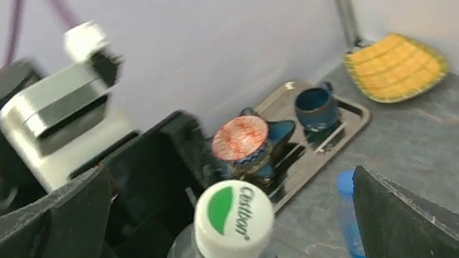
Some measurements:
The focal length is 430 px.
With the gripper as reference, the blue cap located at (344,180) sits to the right.
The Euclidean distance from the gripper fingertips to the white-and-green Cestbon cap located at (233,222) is 0.031 metres.
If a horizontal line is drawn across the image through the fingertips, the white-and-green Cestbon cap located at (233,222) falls below it.
